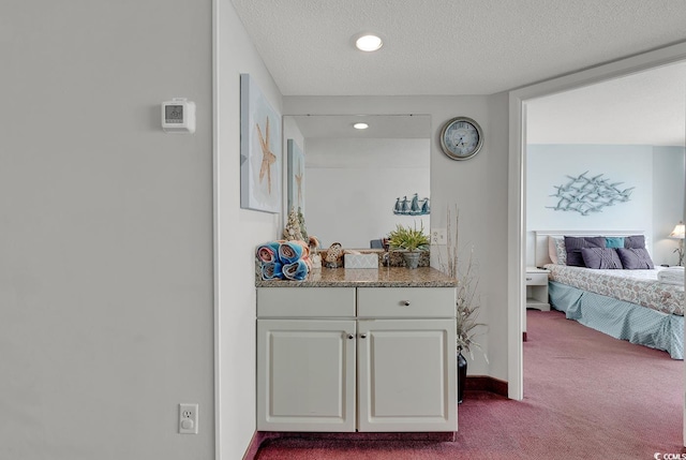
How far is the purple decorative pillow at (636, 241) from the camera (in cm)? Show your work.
Edge pixels: (623, 243), (645, 242)
True span ≈ 29.8 cm
Span in pixels = √((645 − 623)² + (243 − 242)²) = 22 px
Focal length ≈ 370 px
Depth = focal length × true span ÷ span in pixels = 370 × 29.8 ÷ 22 = 501.2 cm
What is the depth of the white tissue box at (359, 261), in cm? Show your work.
Edge pixels: (343, 261), (379, 261)
True span ≈ 24.7 cm
Span in pixels = 379 − 343 = 36 px
Depth = focal length × true span ÷ span in pixels = 370 × 24.7 ÷ 36 = 253.9 cm
